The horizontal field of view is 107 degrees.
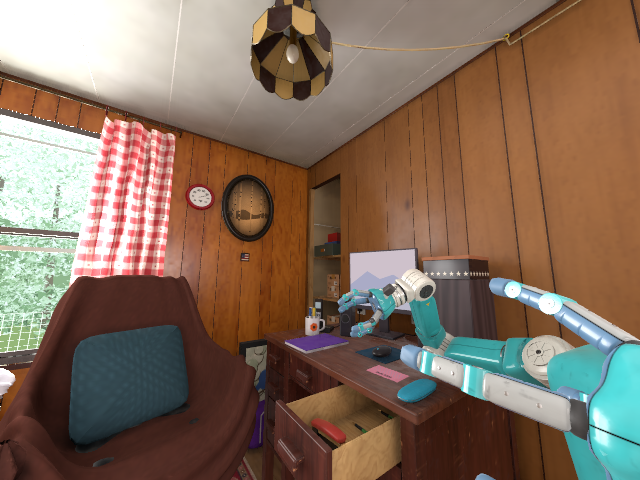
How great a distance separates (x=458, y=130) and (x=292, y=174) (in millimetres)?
1588

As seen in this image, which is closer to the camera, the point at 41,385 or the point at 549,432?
the point at 41,385

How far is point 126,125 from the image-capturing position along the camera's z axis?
1644mm

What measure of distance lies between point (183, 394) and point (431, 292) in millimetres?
1206

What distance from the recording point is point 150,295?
1.234m

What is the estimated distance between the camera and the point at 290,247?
2372mm

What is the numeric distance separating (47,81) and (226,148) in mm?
1081

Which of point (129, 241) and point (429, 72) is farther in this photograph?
point (129, 241)

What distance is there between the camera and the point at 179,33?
3.779ft

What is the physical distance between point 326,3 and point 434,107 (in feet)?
2.669

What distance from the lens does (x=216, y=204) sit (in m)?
2.004

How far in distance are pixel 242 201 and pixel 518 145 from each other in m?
1.908

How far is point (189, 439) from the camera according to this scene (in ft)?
2.807

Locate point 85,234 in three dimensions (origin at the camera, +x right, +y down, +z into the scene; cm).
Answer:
(-145.7, -3.4, 146.3)

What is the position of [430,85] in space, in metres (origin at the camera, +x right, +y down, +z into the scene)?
(0.681, -0.952, 1.451)

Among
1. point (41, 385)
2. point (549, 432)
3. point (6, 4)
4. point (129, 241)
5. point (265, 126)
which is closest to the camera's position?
point (41, 385)

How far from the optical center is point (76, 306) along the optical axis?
994mm

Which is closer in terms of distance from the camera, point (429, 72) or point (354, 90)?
point (429, 72)

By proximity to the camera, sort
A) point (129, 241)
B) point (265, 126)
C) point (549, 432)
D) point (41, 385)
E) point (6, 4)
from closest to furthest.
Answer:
point (41, 385) < point (549, 432) < point (6, 4) < point (129, 241) < point (265, 126)

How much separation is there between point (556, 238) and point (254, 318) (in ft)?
6.656

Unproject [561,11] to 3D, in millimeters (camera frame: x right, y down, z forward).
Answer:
(1011, -956, 985)

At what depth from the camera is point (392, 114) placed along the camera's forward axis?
1.689 meters

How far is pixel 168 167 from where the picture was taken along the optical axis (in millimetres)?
1736
